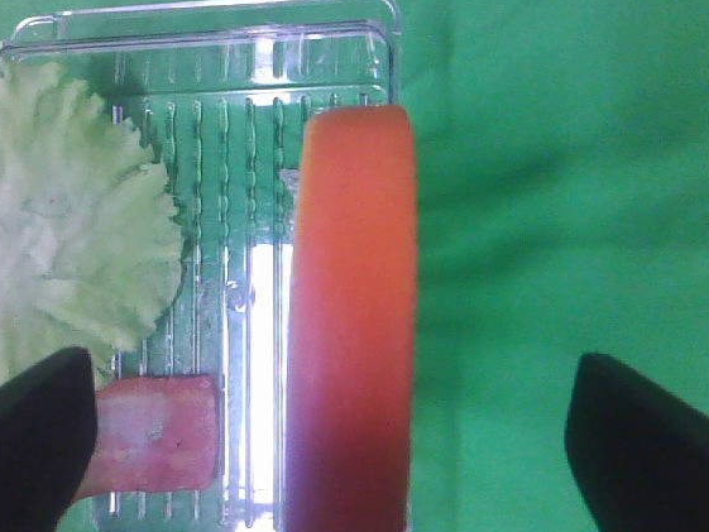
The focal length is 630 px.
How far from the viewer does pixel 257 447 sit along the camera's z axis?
24.0 centimetres

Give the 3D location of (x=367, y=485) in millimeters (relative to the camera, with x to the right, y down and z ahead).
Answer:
(2, 36, 105)

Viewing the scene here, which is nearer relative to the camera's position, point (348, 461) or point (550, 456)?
point (348, 461)

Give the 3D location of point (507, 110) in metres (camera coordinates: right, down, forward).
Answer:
(0.054, -0.055, 0.223)

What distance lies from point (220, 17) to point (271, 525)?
19.2cm

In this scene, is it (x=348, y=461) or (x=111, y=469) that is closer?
(x=348, y=461)

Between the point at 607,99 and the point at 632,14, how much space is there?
3.0cm

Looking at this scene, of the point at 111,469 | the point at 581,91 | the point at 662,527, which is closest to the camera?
the point at 662,527

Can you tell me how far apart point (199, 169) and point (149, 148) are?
0.84 inches

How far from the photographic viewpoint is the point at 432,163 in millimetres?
228

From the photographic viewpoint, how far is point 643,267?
0.22 metres

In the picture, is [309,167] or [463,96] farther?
[463,96]

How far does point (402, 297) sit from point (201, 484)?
0.17 m

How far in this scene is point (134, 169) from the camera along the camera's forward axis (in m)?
0.24

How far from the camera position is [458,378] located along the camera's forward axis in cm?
22.8

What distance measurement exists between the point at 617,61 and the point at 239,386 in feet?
0.58

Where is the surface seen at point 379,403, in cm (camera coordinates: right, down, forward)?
(0.4, 2.2, 10.4)

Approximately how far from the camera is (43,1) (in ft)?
0.81

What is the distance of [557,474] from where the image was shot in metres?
0.22

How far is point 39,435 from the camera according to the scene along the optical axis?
0.10 m

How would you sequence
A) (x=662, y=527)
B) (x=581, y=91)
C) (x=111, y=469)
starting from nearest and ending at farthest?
(x=662, y=527) < (x=581, y=91) < (x=111, y=469)

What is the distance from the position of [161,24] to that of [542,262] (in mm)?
169

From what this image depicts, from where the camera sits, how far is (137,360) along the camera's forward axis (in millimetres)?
245
